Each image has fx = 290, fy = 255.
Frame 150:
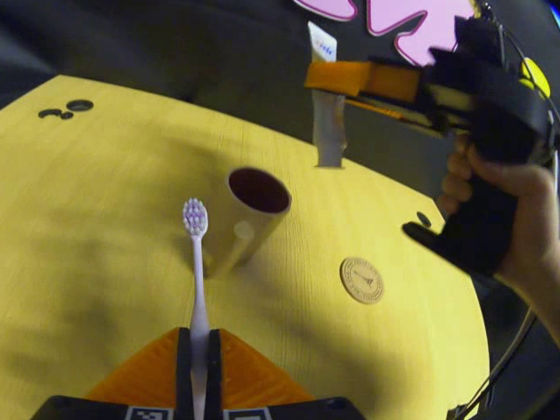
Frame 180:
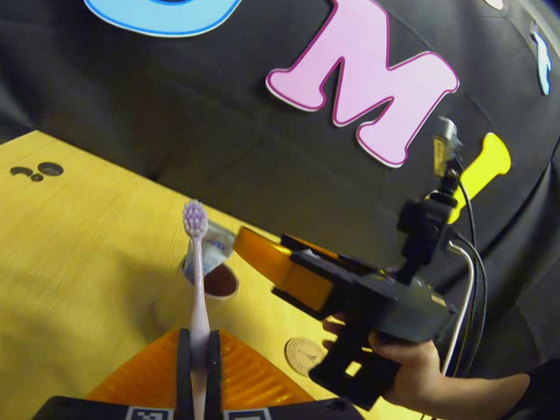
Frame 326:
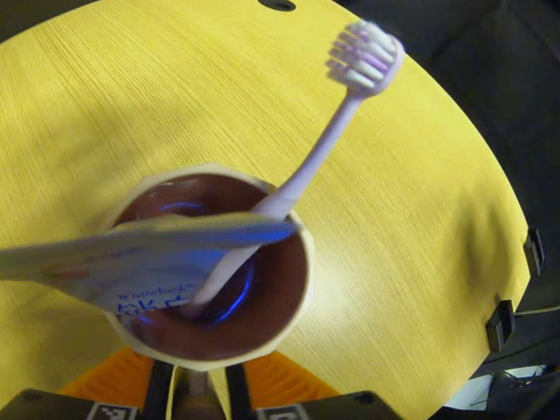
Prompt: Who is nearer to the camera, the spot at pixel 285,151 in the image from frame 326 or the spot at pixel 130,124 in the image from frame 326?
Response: The spot at pixel 130,124 in the image from frame 326.

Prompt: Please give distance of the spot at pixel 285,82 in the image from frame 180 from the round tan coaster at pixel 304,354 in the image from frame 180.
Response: ~0.509 m.

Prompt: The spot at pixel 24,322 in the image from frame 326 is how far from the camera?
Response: ~0.125 m.

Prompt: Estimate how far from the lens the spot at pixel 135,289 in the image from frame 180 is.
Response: ~0.334 m.

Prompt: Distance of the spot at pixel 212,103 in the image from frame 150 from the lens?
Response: ~0.548 m.

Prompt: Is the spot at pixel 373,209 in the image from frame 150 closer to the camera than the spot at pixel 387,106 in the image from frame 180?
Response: No.

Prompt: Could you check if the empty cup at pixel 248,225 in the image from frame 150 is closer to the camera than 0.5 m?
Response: Yes.

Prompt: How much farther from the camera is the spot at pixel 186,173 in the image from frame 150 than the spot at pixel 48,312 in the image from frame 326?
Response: 0.273 m.

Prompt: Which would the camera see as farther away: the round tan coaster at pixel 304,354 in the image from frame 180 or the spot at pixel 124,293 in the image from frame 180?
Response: The round tan coaster at pixel 304,354 in the image from frame 180.

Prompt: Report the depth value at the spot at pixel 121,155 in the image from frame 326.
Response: ~0.183 m.

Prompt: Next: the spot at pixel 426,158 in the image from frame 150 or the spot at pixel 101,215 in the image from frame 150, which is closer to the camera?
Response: The spot at pixel 101,215 in the image from frame 150.

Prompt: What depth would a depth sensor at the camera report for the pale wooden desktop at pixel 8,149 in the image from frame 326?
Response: ~0.147 m.

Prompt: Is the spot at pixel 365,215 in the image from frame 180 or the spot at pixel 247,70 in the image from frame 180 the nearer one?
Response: The spot at pixel 247,70 in the image from frame 180.

